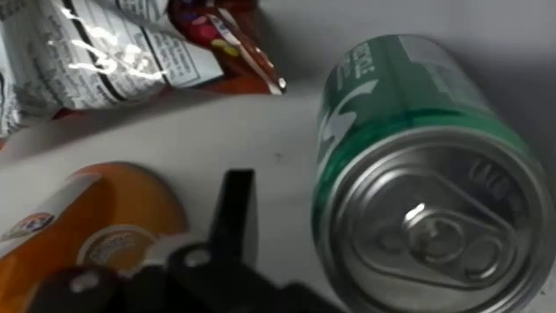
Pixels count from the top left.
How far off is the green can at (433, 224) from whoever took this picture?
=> approximately 14.9 cm
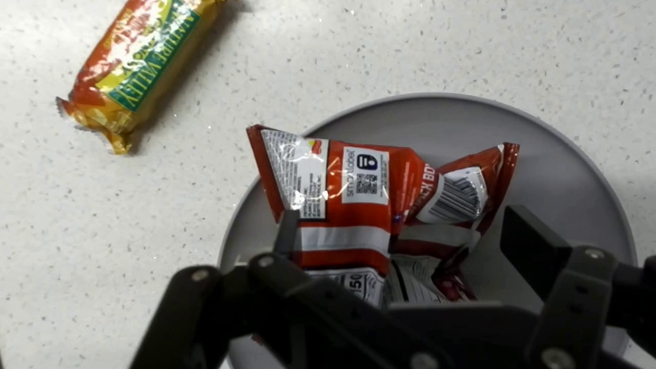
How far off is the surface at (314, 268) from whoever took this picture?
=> approximately 18.0 cm
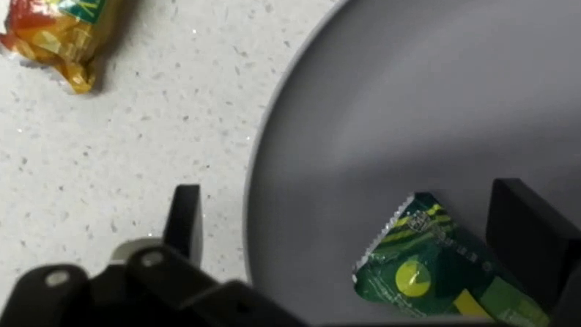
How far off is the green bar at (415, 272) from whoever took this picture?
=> approximately 22.7 cm
